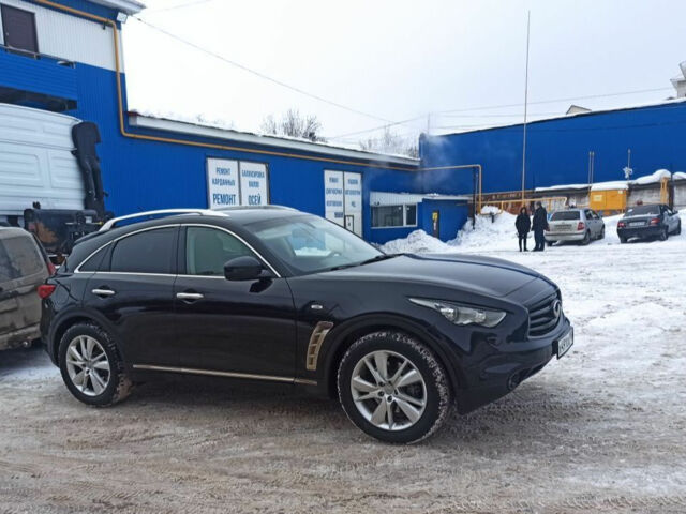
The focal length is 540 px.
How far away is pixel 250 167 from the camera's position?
19.0m

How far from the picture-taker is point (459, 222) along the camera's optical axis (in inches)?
1112

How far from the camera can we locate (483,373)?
3.37 m

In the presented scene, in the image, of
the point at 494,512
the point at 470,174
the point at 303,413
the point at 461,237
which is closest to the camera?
the point at 494,512

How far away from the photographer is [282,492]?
311cm

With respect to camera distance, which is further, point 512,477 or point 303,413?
point 303,413

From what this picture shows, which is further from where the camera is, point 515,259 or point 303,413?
point 515,259

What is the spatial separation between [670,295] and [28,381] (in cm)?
880

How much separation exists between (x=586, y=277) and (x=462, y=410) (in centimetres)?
835

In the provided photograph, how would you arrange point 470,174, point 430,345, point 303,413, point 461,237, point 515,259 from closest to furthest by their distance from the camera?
point 430,345, point 303,413, point 515,259, point 461,237, point 470,174

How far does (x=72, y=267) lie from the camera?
497 centimetres

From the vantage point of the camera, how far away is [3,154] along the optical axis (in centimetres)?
902

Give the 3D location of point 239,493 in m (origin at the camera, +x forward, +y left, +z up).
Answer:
(3.12, 0.60, -1.38)

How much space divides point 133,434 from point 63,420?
0.82 metres

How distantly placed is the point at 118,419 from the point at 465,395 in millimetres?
2863

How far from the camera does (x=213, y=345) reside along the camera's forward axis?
413cm

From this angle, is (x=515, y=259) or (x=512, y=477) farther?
(x=515, y=259)

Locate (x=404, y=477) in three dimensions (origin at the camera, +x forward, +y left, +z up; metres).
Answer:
(3.19, -0.37, -1.31)

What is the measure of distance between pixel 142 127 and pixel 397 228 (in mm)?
13262

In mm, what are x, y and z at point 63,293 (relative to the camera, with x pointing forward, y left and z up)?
(4852, 2524, -334)

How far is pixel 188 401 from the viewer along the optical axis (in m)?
4.80

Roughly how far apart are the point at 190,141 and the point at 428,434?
1522cm

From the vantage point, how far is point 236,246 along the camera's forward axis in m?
4.27
